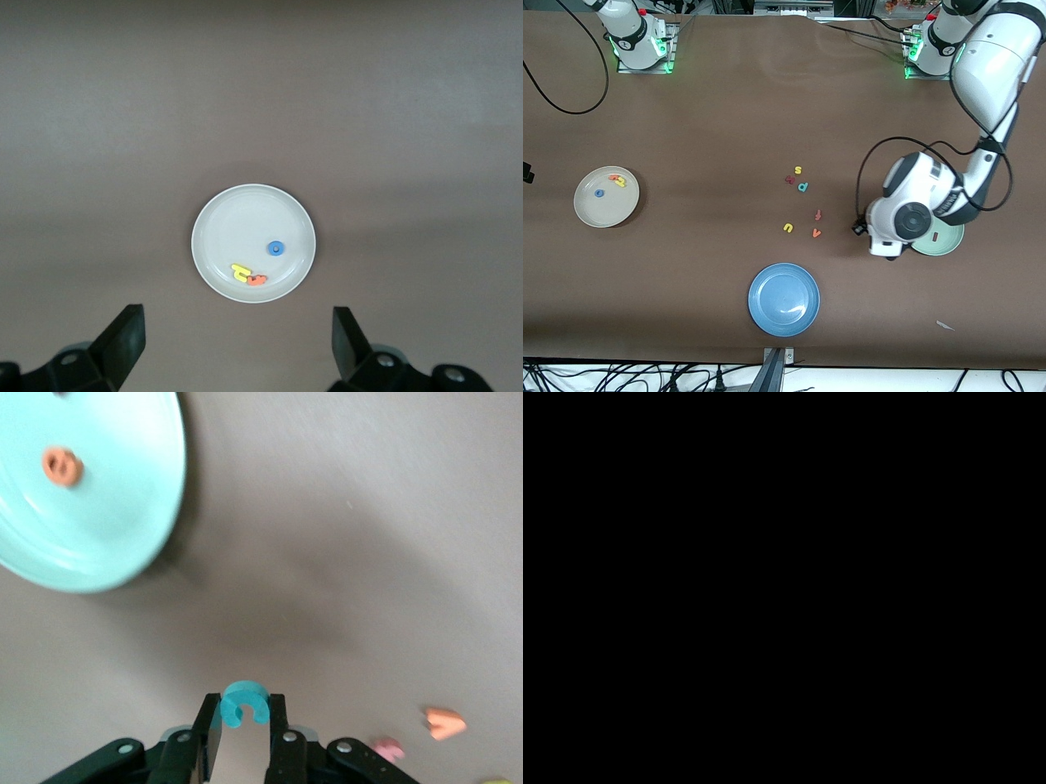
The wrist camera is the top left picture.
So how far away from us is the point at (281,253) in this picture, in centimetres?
Roughly 52.7 centimetres from the viewpoint.

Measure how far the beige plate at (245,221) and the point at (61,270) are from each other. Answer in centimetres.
Just about 32.4 centimetres.

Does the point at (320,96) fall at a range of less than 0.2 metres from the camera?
No

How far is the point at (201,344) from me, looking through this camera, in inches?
I'd say 22.1 inches.

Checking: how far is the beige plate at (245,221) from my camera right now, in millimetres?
Around 522 millimetres.

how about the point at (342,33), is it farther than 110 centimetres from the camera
No

